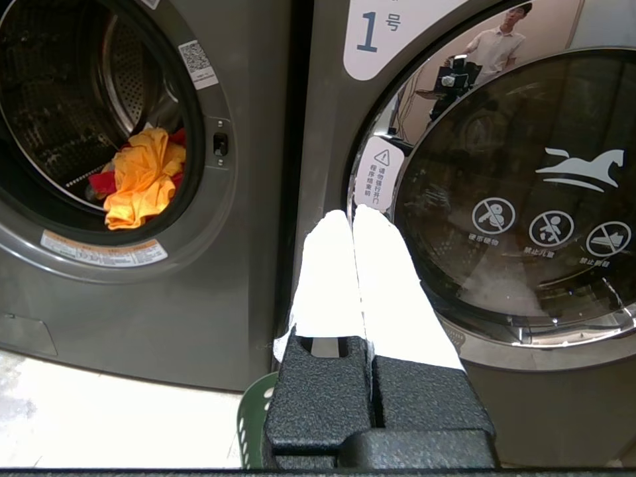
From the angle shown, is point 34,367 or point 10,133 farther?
point 34,367

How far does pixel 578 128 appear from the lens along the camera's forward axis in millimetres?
520

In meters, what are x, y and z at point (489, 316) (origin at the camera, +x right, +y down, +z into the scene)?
(0.285, 0.131, 0.730)

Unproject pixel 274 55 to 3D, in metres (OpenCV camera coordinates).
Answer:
(-0.059, -0.241, 0.571)

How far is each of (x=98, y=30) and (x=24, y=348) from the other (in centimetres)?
74.8

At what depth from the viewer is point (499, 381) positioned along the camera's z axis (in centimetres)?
79.9

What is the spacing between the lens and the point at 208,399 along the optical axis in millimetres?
1029

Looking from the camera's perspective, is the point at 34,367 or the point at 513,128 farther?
the point at 34,367

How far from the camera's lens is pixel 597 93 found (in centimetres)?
49.6

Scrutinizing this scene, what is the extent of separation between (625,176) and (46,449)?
115.8 cm

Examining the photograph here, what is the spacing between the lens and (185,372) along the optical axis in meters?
0.974

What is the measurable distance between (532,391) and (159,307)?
2.405ft

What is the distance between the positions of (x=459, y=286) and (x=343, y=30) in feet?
1.381

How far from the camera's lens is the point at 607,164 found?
54.3 centimetres

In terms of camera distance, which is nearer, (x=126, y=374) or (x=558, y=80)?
(x=558, y=80)

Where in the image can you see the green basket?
(254, 418)

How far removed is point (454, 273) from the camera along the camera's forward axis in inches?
26.84

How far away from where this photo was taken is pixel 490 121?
1.725 ft
